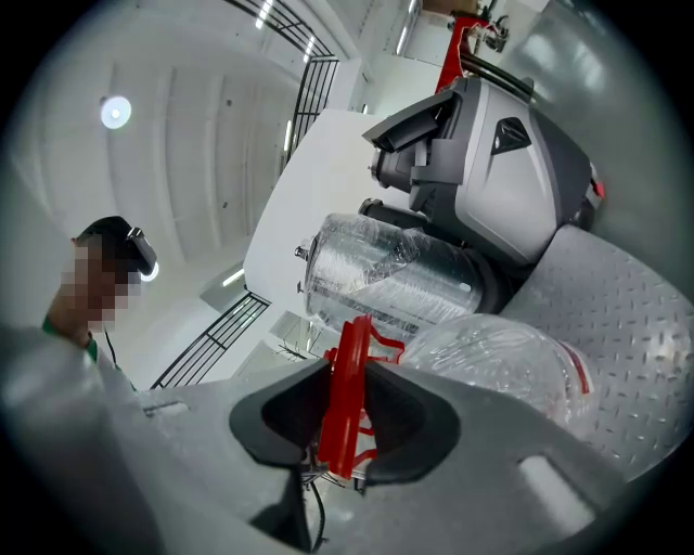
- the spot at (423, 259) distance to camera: 66 centimetres
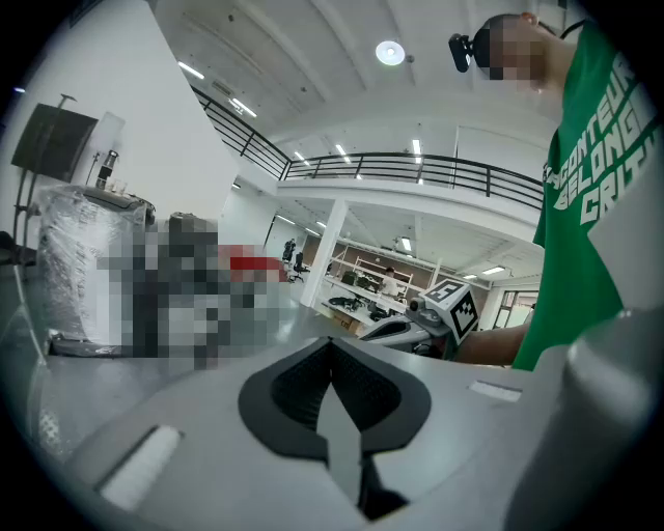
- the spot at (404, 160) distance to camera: 283 centimetres
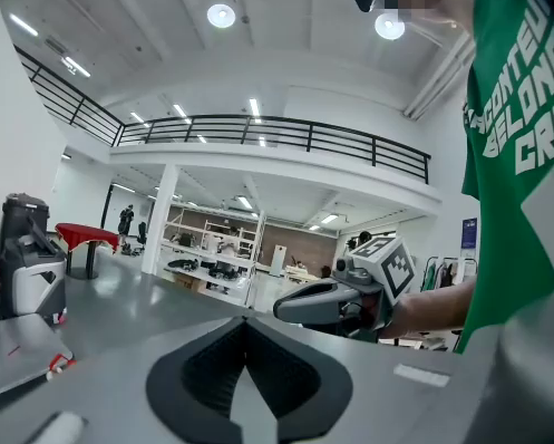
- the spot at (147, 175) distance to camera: 467 centimetres
